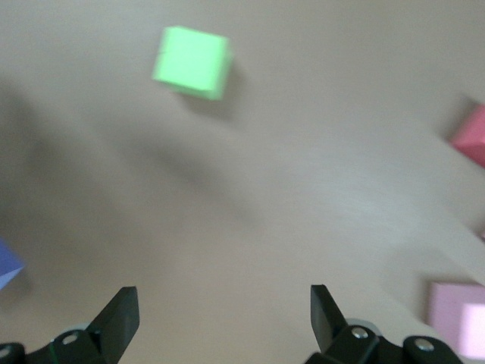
fingers-to-purple block located at (453,302) vertical offset, gripper frame	10.1 centimetres down
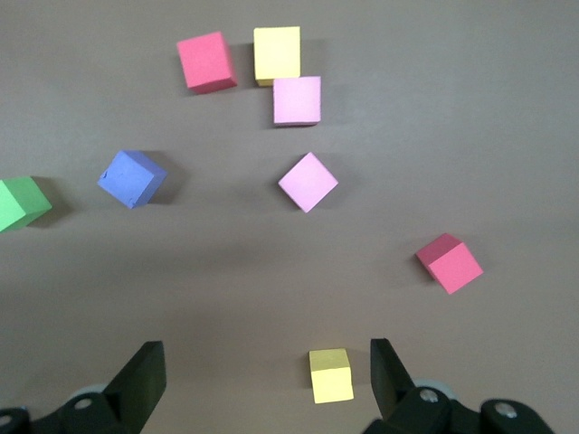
fingers-to-purple block located at (308,181) vertical offset, gripper frame	7.3 centimetres up
